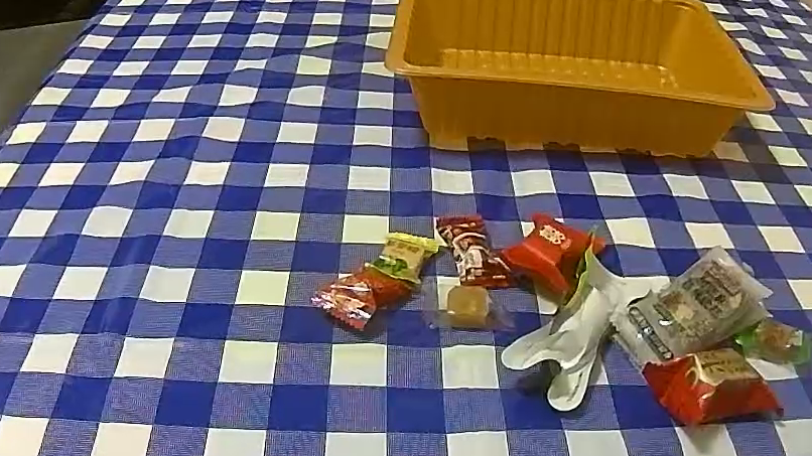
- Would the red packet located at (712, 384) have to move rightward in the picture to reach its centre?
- no
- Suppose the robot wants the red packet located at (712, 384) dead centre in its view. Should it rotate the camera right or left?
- right
